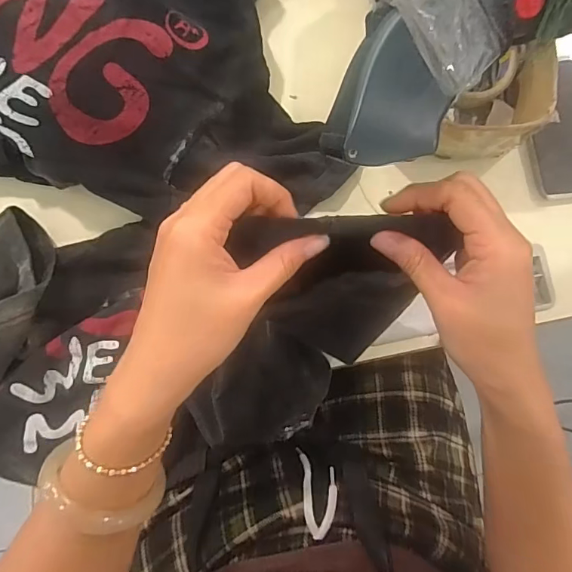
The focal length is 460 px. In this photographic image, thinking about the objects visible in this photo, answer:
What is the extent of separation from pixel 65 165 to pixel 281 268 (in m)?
0.28

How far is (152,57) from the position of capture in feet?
1.22

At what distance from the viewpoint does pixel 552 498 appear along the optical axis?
282 mm

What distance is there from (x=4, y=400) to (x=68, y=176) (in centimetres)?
20.5

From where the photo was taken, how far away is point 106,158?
0.41m

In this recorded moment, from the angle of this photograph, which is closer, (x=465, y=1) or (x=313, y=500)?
(x=465, y=1)

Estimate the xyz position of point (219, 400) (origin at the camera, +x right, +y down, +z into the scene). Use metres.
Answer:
(-0.055, 0.095, 0.399)

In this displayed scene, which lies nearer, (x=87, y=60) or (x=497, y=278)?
(x=497, y=278)

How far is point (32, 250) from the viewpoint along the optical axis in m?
0.43

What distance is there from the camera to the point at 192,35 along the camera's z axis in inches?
15.22

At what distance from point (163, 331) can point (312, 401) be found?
0.825 ft

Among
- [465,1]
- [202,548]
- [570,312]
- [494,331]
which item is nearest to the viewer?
[465,1]

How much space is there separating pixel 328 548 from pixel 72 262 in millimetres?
341

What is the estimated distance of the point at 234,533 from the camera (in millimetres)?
392

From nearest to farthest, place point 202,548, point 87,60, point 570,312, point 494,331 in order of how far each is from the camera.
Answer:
point 494,331, point 87,60, point 202,548, point 570,312

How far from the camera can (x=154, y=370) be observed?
9.31 inches

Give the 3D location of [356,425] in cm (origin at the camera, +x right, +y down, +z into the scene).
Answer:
(7.6, 14.7, 49.4)

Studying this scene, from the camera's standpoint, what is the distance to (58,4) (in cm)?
35.8

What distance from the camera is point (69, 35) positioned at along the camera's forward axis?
14.14 inches

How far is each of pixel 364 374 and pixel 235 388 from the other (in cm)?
17.9

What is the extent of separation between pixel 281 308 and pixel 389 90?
16.7 cm

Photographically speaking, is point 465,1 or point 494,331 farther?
point 494,331

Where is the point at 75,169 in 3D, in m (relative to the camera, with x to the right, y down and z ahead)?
(-0.192, -0.108, 0.423)
